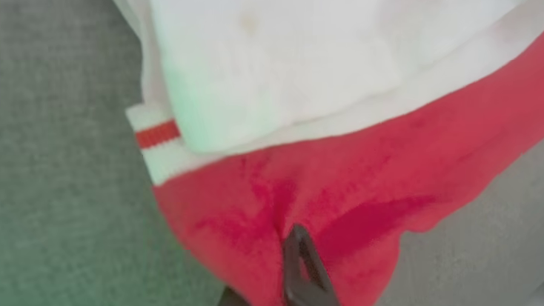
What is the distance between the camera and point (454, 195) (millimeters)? 169 mm from the camera.
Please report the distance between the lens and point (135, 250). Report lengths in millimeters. It's about 104 mm away.
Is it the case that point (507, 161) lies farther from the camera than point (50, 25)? yes
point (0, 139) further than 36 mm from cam yes
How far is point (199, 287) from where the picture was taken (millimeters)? I'd estimate 113 mm.
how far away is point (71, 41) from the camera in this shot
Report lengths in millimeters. 97 mm, roughly.
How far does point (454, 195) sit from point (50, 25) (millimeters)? I'd say 169 mm.
